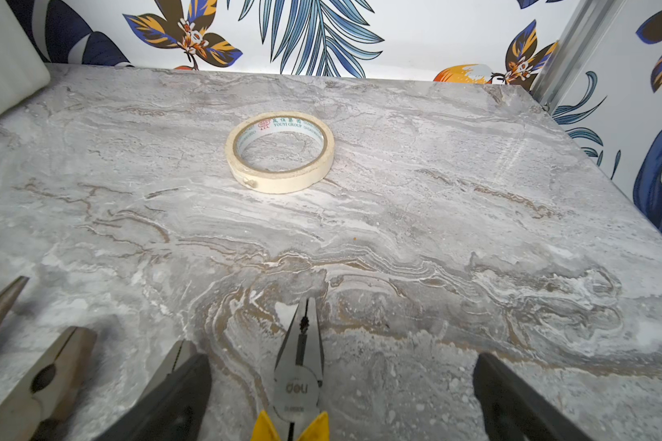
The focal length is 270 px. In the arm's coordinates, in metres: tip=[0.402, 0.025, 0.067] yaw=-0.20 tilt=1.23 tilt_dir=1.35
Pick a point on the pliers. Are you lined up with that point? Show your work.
Pliers: at (294, 420)
Spot straight below the gripper: (339, 407)
Gap right in the picture: about -0.021 m
Gap up in the picture: about -0.005 m
Picture right, in the arm's axes = (cos(yaw), sin(yaw)) = (cos(-0.20), sin(-0.20)) = (0.980, -0.199)
Picture up, in the arm's axes = (-sin(yaw), cos(yaw)) = (0.199, 0.980)
Move = gap right * picture right + gap up * picture up = -0.021 * (0.980, -0.199) + (-0.005) * (0.199, 0.980) = (-0.022, -0.001) m
New position = tip + move = (0.402, 0.025) + (-0.022, -0.001) = (0.380, 0.024) m
Distance to move = sqrt((-0.022)^2 + (-0.001)^2) = 0.022 m
Lined up (within 0.02 m)? 0.022 >= 0.02, so no
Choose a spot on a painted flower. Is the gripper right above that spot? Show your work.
Painted flower: at (175, 31)
Spot straight below the gripper: (339, 407)
Gap right in the picture: about -0.231 m
Gap up in the picture: about 0.384 m
Picture right, in the arm's axes = (cos(yaw), sin(yaw)) = (cos(-0.20), sin(-0.20)) = (0.980, -0.199)
Picture up, in the arm's axes = (-sin(yaw), cos(yaw)) = (0.199, 0.980)
Move = gap right * picture right + gap up * picture up = -0.231 * (0.980, -0.199) + 0.384 * (0.199, 0.980) = (-0.150, 0.422) m
New position = tip + move = (0.402, 0.025) + (-0.150, 0.422) = (0.252, 0.447) m
Distance to move = sqrt((-0.150)^2 + 0.422^2) = 0.448 m
Lined up (within 0.02 m)? 0.448 >= 0.02, so no
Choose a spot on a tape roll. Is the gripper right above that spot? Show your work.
Tape roll: at (289, 181)
Spot straight below the gripper: (339, 407)
Gap right in the picture: about -0.045 m
Gap up in the picture: about 0.142 m
Picture right, in the arm's axes = (cos(yaw), sin(yaw)) = (cos(-0.20), sin(-0.20)) = (0.980, -0.199)
Picture up, in the arm's axes = (-sin(yaw), cos(yaw)) = (0.199, 0.980)
Move = gap right * picture right + gap up * picture up = -0.045 * (0.980, -0.199) + 0.142 * (0.199, 0.980) = (-0.016, 0.148) m
New position = tip + move = (0.402, 0.025) + (-0.016, 0.148) = (0.386, 0.173) m
Distance to move = sqrt((-0.016)^2 + 0.148^2) = 0.149 m
Lined up (within 0.02 m)? 0.149 >= 0.02, so no
